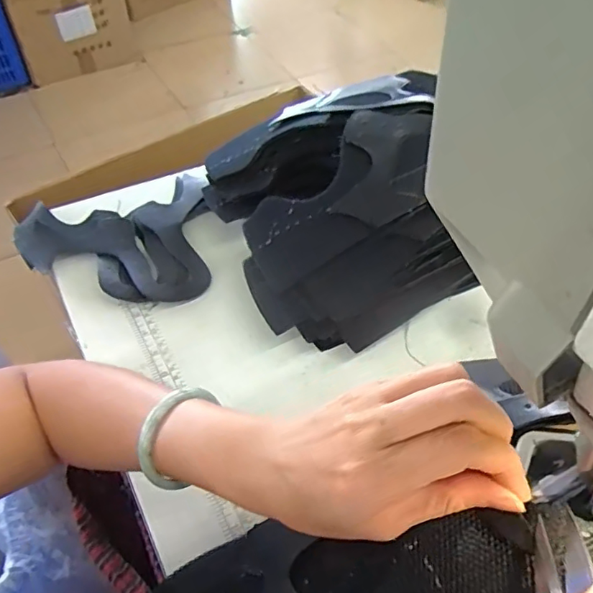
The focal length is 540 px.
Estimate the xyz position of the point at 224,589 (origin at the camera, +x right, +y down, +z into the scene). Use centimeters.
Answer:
(-4.8, 19.7, 35.4)

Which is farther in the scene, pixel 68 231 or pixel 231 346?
pixel 68 231

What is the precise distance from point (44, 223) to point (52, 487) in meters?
0.382

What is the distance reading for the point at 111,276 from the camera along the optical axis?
55.3 centimetres

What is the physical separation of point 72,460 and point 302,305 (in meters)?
0.222

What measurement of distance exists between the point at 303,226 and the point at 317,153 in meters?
0.104

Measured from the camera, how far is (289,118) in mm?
600

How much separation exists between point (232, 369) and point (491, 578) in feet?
1.065

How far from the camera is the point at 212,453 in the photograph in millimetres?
279

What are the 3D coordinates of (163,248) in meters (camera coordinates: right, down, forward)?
(-0.141, -0.051, 0.585)

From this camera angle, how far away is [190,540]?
39.8cm

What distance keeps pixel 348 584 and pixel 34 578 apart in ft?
1.251

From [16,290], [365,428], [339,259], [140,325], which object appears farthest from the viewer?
[16,290]

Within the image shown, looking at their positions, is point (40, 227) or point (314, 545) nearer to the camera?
point (314, 545)

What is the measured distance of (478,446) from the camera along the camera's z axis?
0.203 metres

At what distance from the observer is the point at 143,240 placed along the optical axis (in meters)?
0.604

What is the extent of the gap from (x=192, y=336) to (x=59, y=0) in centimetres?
247.0

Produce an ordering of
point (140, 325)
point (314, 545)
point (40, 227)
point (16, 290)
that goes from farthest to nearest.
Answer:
point (16, 290), point (40, 227), point (140, 325), point (314, 545)

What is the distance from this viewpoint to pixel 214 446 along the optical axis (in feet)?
0.921

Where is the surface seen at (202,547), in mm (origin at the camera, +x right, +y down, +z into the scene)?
(-70, 187, 394)

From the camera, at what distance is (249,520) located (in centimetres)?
40.8

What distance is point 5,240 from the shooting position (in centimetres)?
181.8

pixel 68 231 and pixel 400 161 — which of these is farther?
pixel 68 231
